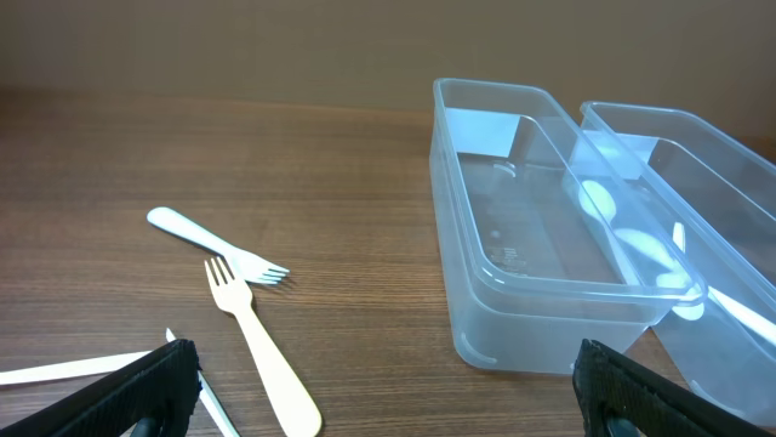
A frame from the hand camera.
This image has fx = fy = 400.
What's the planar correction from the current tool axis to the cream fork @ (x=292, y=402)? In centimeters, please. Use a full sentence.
In the tool frame, pointing the fingers straight at the cream fork @ (x=292, y=402) calls for a shift of 5.8 cm to the left and 13.4 cm down.
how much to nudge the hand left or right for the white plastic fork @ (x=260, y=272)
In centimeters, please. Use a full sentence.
Measured sideways from the fingers, the position of the white plastic fork @ (x=260, y=272) is 10.4 cm to the left.
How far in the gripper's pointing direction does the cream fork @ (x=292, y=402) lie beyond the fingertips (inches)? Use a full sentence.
The along-axis distance from the fingertips to the cream fork @ (x=292, y=402) works out to 3.7 in.
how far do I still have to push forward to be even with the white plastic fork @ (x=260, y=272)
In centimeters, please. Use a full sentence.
The remaining forward travel before the fingers are even with the white plastic fork @ (x=260, y=272) is 19.7 cm.
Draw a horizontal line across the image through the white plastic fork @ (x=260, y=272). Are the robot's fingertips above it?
No.
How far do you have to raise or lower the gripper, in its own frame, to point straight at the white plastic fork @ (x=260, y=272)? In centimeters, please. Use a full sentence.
The up/down offset of the white plastic fork @ (x=260, y=272) from the tool axis, in the gripper's frame, is 10.7 cm down.
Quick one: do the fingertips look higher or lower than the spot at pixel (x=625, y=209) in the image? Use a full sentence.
The fingertips are lower in the image.
